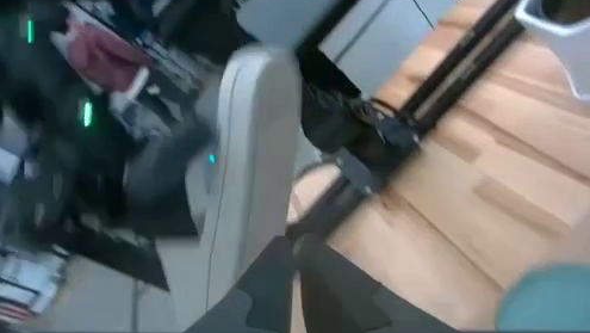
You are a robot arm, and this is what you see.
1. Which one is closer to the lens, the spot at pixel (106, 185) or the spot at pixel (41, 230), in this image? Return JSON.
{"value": "spot at pixel (41, 230)"}
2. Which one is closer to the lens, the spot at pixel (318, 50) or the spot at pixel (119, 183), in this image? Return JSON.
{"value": "spot at pixel (119, 183)"}
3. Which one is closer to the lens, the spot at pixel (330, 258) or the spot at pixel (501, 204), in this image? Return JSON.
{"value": "spot at pixel (330, 258)"}
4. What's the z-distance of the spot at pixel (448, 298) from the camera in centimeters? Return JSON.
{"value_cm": 47.2}
